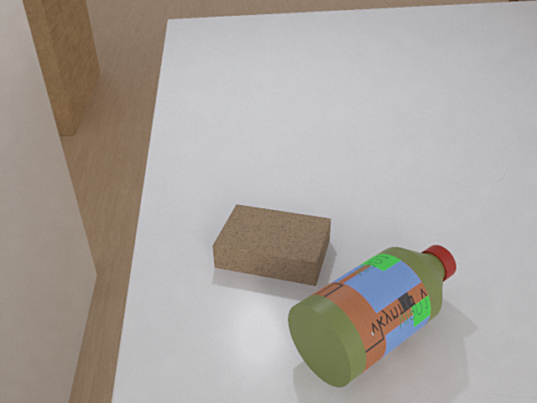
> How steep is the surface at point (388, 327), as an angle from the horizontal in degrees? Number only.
62
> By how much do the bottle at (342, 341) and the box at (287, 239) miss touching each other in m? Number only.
0.036
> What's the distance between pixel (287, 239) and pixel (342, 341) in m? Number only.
0.149
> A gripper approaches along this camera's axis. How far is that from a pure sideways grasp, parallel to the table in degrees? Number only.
35
